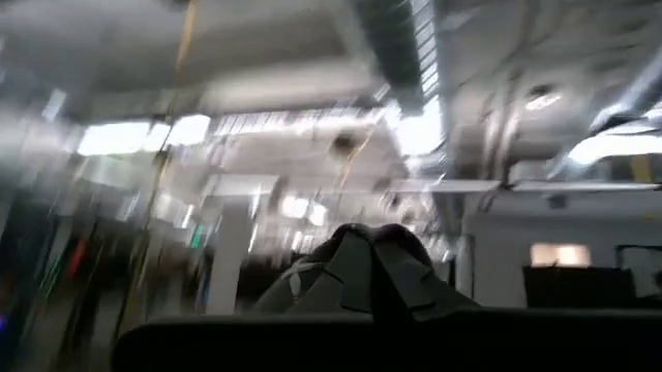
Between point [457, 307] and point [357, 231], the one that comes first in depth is point [457, 307].
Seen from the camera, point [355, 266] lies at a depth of eight centimetres.
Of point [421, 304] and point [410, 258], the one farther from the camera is point [410, 258].
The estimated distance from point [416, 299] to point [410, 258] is two centimetres.
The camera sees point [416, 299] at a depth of six centimetres.
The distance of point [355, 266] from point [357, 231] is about three centimetres.
